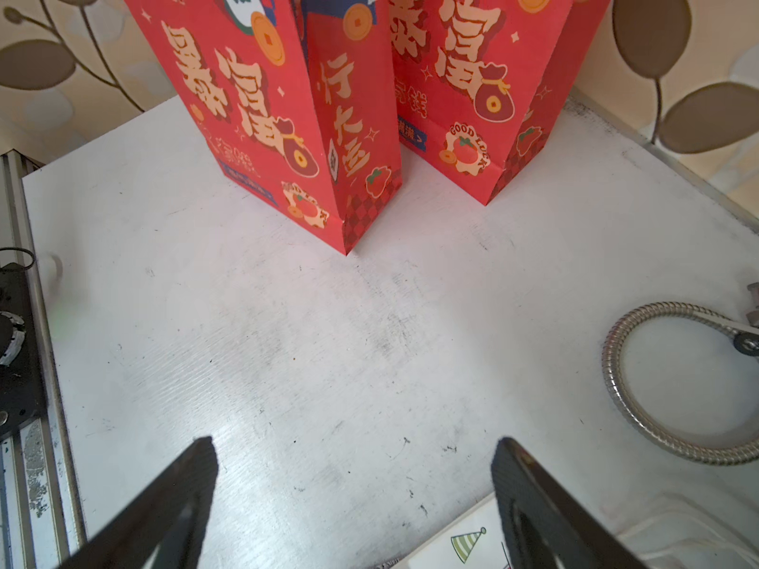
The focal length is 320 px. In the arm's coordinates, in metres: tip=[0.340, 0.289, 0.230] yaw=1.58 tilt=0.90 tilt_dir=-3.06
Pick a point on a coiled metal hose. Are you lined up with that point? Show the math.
Coiled metal hose: pixel (703, 384)
Going straight down, the gripper lands at: (376, 444)
Offset right in the picture ≈ 0.279 m
Offset up in the picture ≈ 0.046 m
Picture right, in the arm's axes = (cos(yaw), sin(yaw)) = (cos(1.58), sin(1.58)) = (-0.009, 1.000)
Picture up, in the arm's axes = (-sin(yaw), cos(yaw)) = (-1.000, -0.009)
Move = offset right × picture right + offset up × picture up = 0.279 × (-0.009, 1.000) + 0.046 × (-1.000, -0.009) = (-0.049, 0.279) m
Goal = tip + move = (0.340, 0.289) + (-0.049, 0.279) = (0.291, 0.568) m
Distance to move = √((-0.049)² + 0.279²) = 0.283 m
Lined up (within 0.02 m)? 0.283 ≥ 0.02, so no
